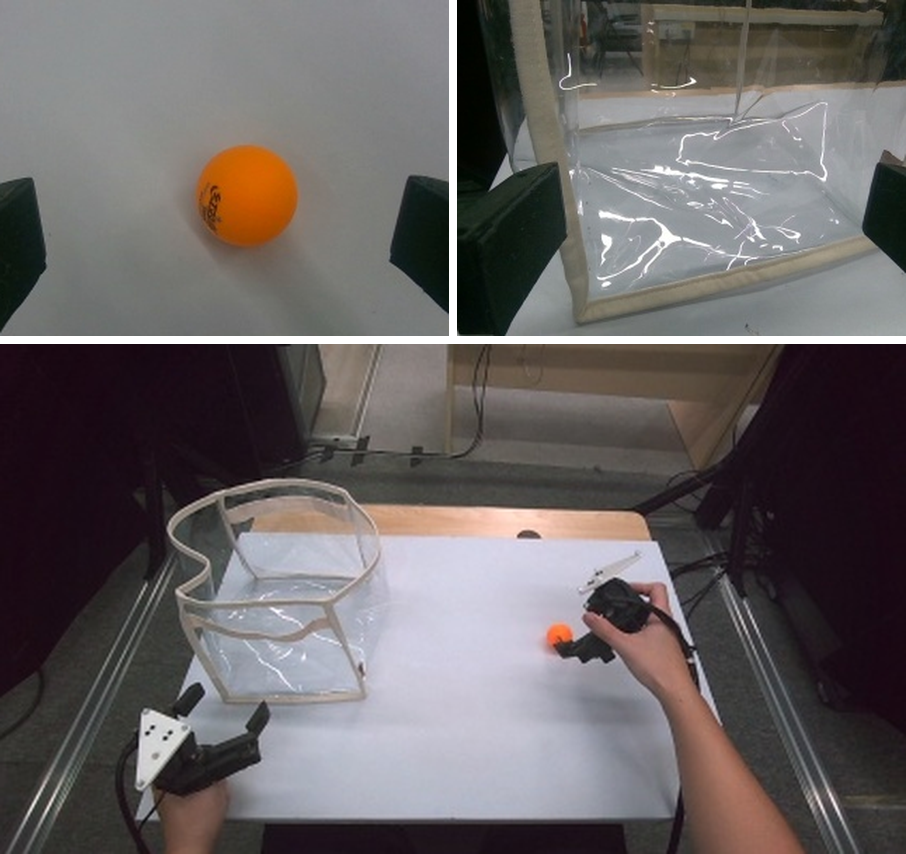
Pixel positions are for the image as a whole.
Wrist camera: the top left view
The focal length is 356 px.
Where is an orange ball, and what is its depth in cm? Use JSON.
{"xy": [247, 196], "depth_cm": 12.7}
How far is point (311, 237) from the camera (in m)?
0.159
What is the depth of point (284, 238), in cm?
16.0
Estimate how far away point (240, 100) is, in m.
0.174
